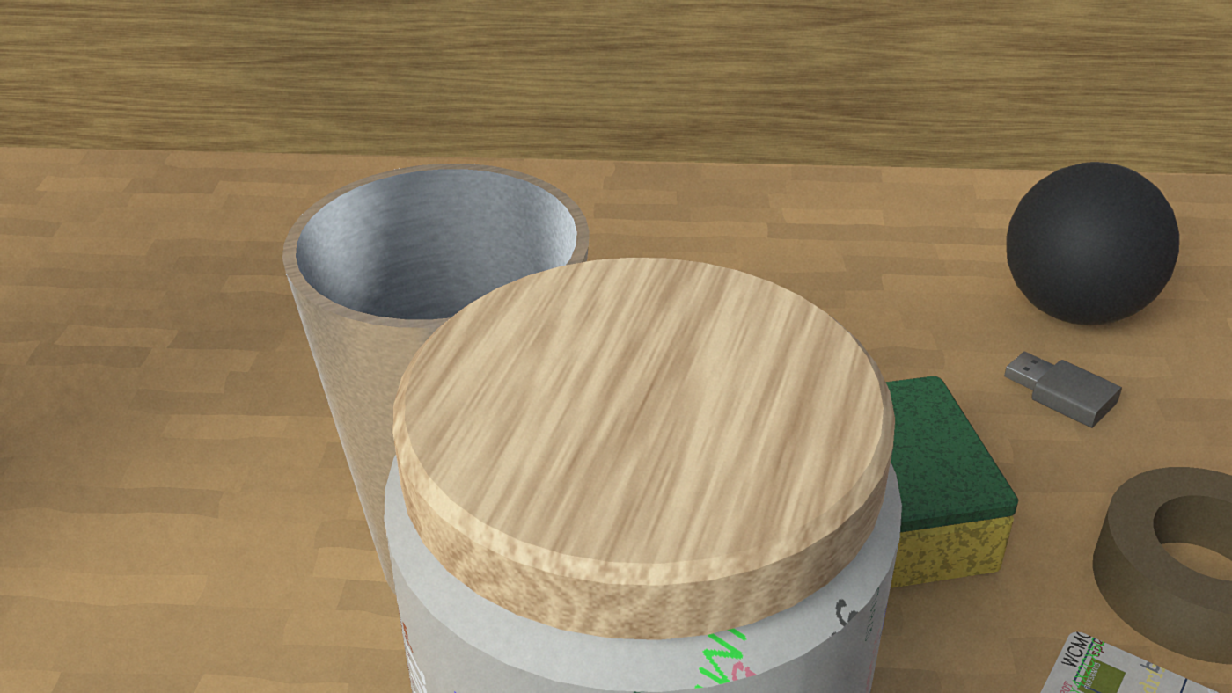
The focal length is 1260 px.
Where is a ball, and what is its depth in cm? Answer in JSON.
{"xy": [1092, 244], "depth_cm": 41.4}
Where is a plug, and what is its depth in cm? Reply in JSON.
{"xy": [1065, 388], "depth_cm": 41.0}
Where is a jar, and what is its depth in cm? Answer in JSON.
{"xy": [642, 489], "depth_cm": 17.8}
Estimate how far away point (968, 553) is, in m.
0.347
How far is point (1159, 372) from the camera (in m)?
0.429
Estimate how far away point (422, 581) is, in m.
0.188
